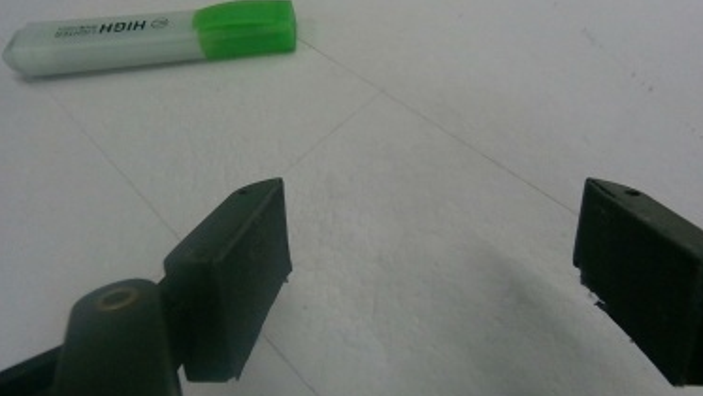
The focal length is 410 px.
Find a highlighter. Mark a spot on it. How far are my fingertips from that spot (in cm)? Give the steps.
Where the fingertips would meet: pixel (427, 204), depth ≈ 11.2 cm
Highlighter: pixel (151, 34), depth ≈ 17.3 cm
Ahead = object depth - fingertip depth = 17.3 - 11.2 = 6.1 cm
Right of the fingertips ≈ -11.2 cm
Down from the fingertips ≈ -6.8 cm
Distance = sqrt(ahead^2 + right^2 + down^2) = sqrt(6.1^2 + (-11.2)^2 + (-6.8)^2) = 14.5 cm
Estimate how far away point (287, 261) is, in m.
0.100
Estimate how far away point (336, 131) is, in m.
0.159
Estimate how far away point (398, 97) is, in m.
0.168
